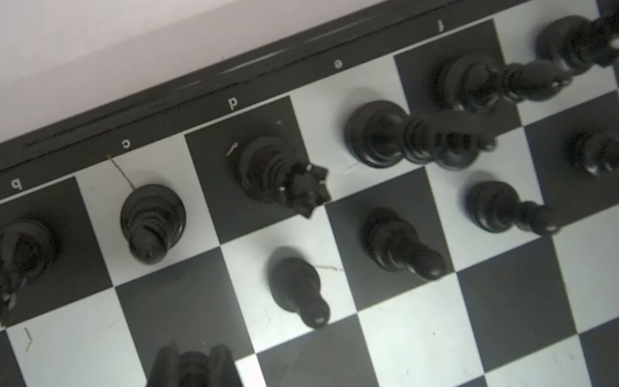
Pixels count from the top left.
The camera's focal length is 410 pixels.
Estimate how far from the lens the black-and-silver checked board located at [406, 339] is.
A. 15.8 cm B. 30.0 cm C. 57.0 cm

A

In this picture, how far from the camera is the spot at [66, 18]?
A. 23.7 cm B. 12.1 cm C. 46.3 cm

B

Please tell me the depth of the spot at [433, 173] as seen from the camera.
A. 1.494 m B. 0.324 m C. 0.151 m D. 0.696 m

C

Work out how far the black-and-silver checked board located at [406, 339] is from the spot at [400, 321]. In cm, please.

0.6 cm

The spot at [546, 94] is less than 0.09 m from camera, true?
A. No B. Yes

A

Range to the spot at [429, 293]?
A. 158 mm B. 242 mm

A

